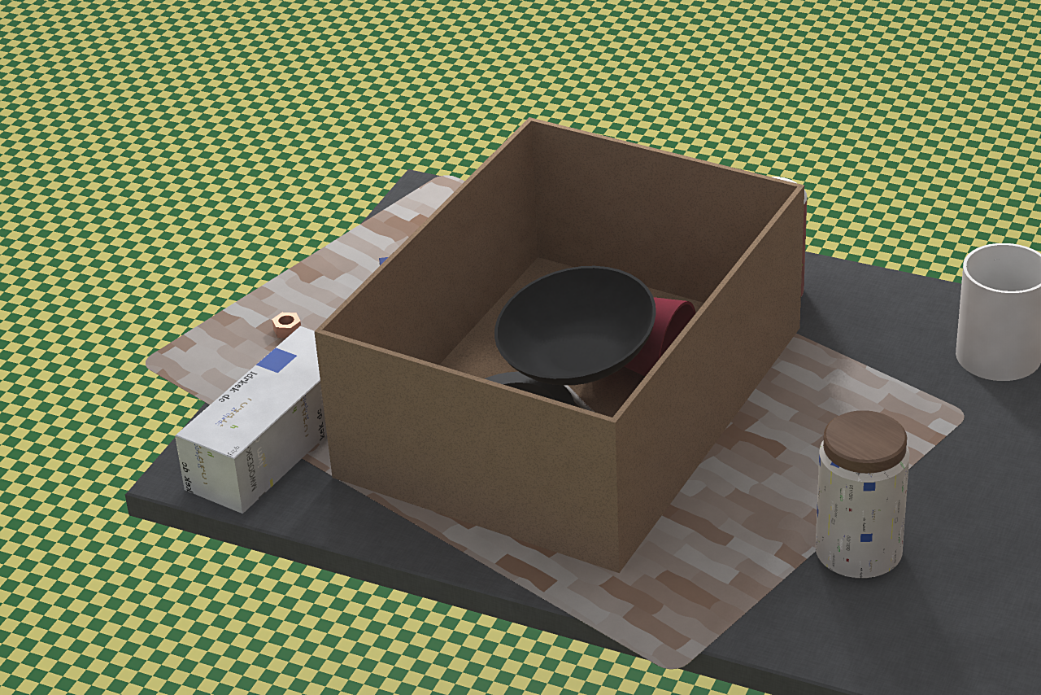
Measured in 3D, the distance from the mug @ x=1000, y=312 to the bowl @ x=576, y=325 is 0.40m.
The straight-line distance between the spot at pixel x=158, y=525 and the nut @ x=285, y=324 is 0.86m.
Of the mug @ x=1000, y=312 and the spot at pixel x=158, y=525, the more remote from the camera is the spot at pixel x=158, y=525.
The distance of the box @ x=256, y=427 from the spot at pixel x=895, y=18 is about 2.33m.
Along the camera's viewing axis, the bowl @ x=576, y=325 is 2.22m out.
